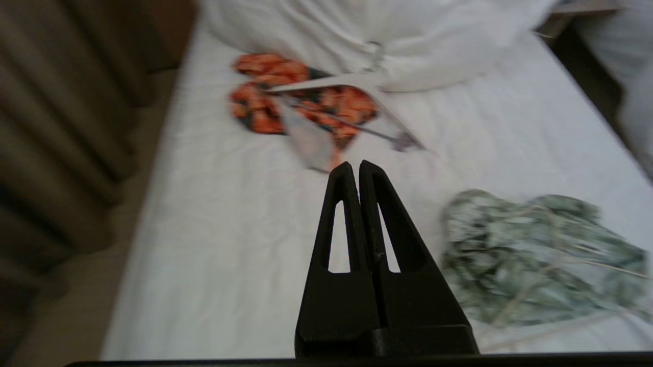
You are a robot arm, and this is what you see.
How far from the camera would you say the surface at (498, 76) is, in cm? Estimated at 97.9 cm.
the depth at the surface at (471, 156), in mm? It's about 812 mm away.
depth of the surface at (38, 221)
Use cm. Estimated at 115.9 cm.
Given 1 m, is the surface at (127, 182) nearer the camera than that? no
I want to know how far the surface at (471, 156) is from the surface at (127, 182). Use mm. Around 1459 mm, point to point.
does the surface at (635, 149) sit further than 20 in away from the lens yes
